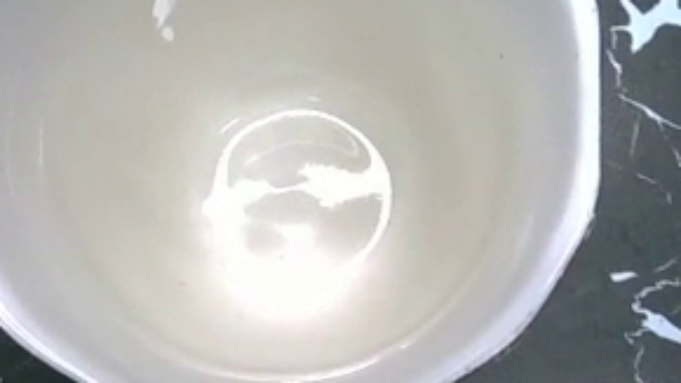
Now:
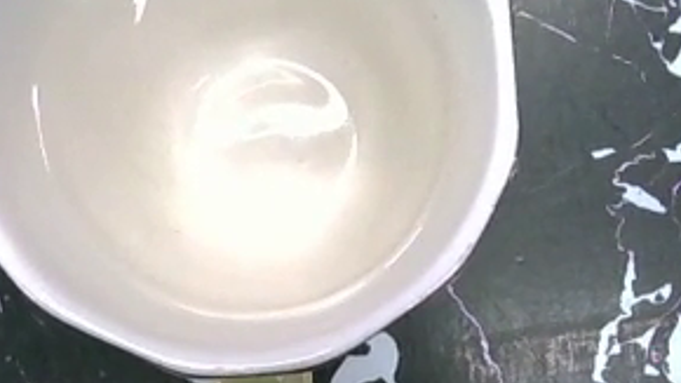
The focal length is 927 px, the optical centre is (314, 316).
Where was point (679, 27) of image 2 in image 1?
out of view
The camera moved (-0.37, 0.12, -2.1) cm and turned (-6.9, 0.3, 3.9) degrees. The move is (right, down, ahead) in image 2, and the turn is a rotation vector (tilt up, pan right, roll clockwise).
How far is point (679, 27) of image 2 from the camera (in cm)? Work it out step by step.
In image 1: out of view, so can't triangulate
Depth ~ 24.3 cm
